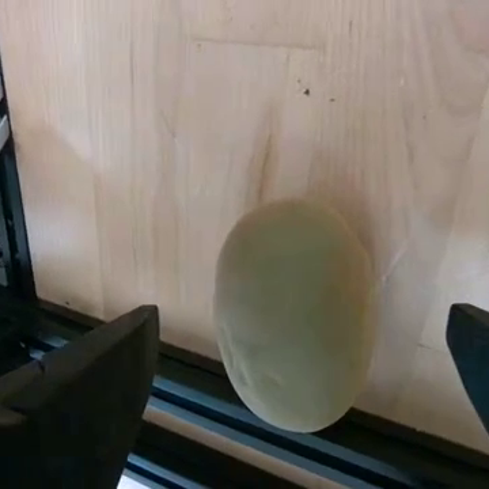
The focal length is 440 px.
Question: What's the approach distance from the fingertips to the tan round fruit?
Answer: ~1.4 centimeters.

